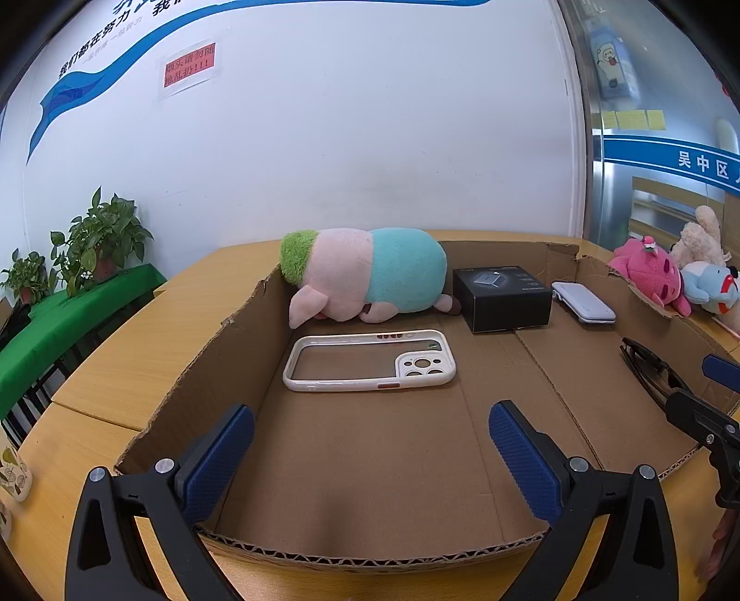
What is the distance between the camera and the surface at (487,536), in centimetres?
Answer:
11.3
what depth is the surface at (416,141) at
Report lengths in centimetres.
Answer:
74.2
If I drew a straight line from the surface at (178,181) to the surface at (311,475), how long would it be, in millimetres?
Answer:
1050
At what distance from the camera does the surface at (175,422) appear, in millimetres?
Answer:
113
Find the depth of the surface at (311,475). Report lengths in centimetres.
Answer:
16.1
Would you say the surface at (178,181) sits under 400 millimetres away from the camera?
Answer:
nope
